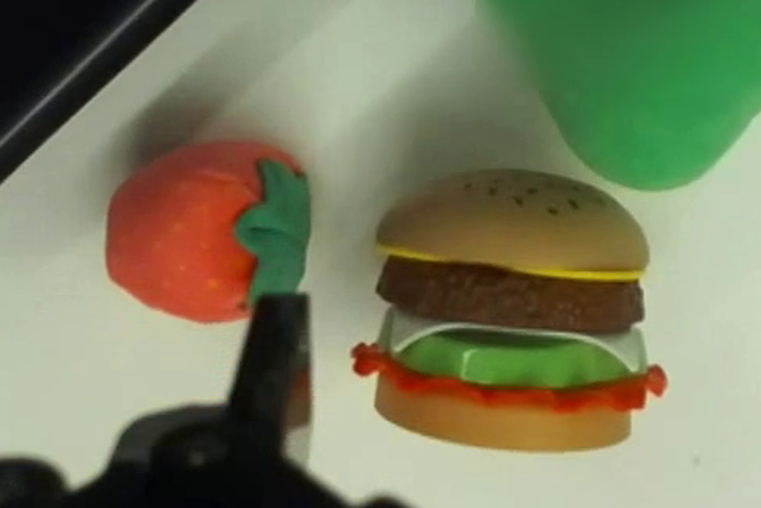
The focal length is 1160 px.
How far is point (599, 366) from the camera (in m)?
0.259
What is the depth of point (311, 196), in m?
0.328
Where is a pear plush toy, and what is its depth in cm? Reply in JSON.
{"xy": [649, 5], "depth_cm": 24.3}
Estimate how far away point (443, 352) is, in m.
0.257
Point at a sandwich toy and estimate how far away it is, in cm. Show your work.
Location: (509, 368)
Edges: (509, 171), (509, 448)
Size in pixels = 448 - 171 = 277 px
Actual size: about 6.4 cm
Depth = focal length * actual size / size in pixels = 1160 * 6.4 / 277 = 26.8 cm
